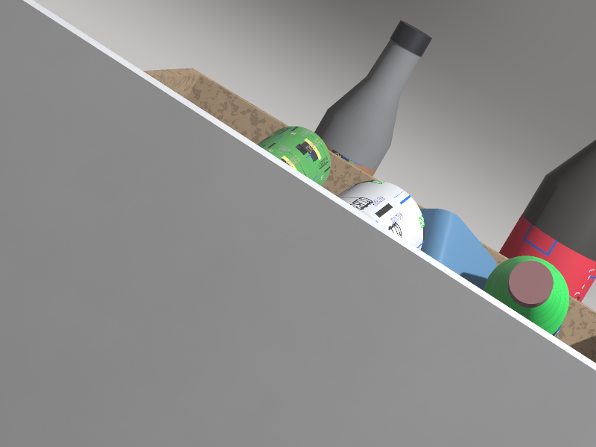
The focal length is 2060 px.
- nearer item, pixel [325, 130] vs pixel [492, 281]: Pixel [492, 281].
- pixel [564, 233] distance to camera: 160 centimeters.
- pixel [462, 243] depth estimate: 147 centimeters.
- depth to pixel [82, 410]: 115 centimeters.
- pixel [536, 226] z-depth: 161 centimeters.
